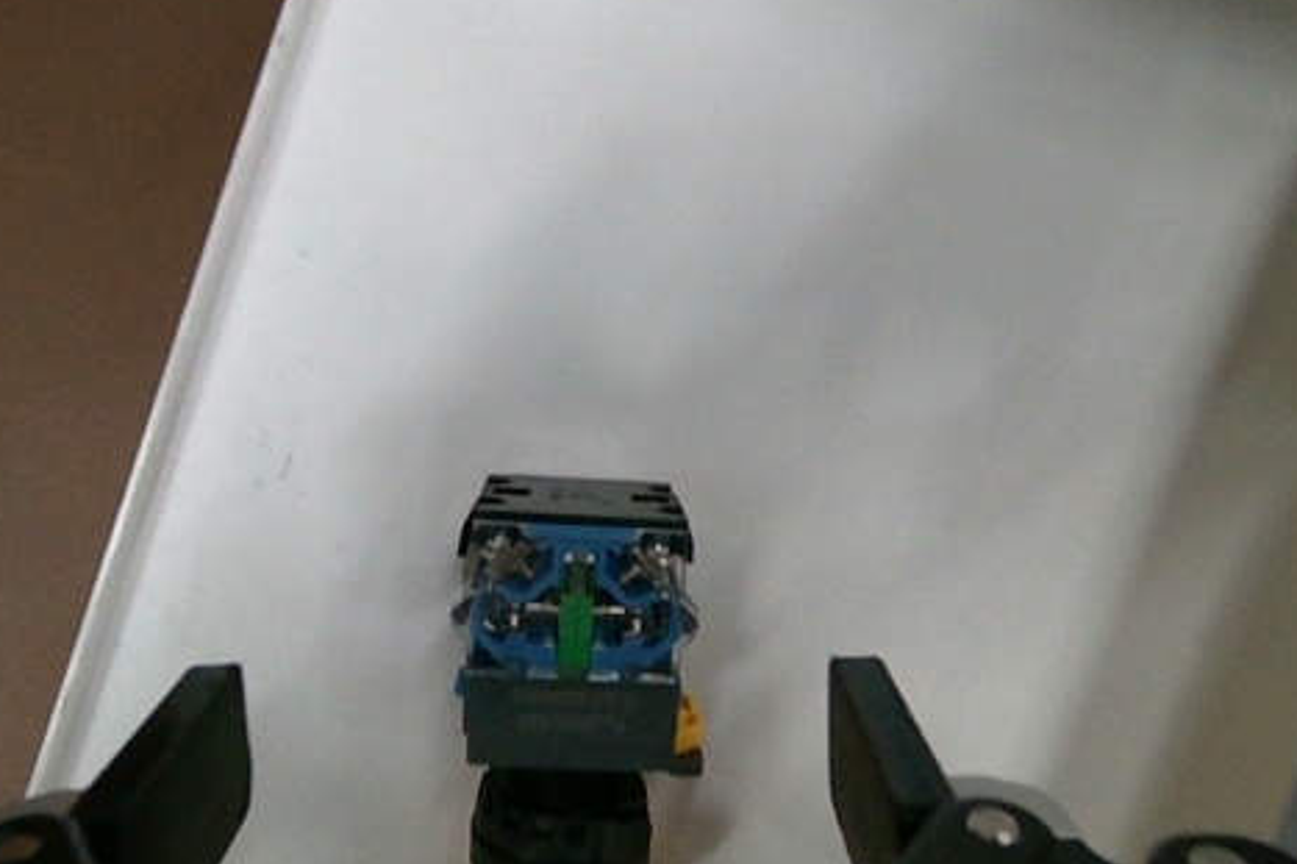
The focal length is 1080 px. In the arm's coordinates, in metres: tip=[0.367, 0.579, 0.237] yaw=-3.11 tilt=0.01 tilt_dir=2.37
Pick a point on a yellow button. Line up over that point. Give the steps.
Yellow button: pixel (573, 659)
Spot straight below the gripper: (551, 553)
Gap right in the picture ≈ 0.004 m
Gap up in the picture ≈ -0.019 m
Picture right, in the arm's axes = (cos(yaw), sin(yaw)) = (cos(-3.11), sin(-3.11)) = (-1.000, -0.032)
Picture up, in the arm's axes = (-sin(yaw), cos(yaw)) = (0.032, -1.000)
Move = gap right · picture right + gap up · picture up = 0.004 · (-1.000, -0.032) + (-0.019) · (0.032, -1.000) = (-0.005, 0.019) m
Target = tip + move = (0.367, 0.579) + (-0.005, 0.019) = (0.362, 0.598) m
Distance to move = √((-0.005)² + 0.019²) = 0.01965 m
Lined up before the move (within 0.02 m)? 0.01965 < 0.02, so yes
